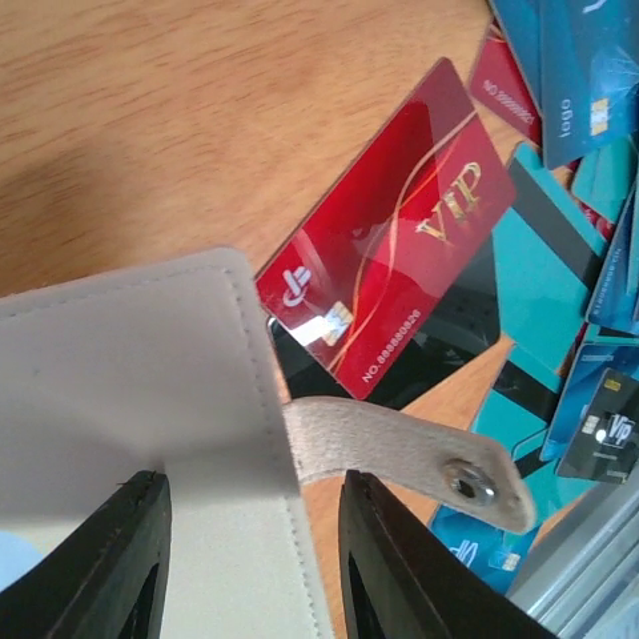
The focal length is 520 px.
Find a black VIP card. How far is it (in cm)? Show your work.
Location: (606, 446)
Endpoints: (591, 478), (637, 382)
Apparent size = √((637 - 591)² + (478 - 382)²) = 106 px
Physical size ≈ 5.2 cm
Distance from the camera = focal length · physical size / apparent size = 520 · 5.2 / 106 = 25.5 cm
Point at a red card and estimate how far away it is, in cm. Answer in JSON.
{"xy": [364, 272], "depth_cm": 14.5}
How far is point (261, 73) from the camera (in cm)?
11.6
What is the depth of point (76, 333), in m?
0.086
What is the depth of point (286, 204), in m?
0.128
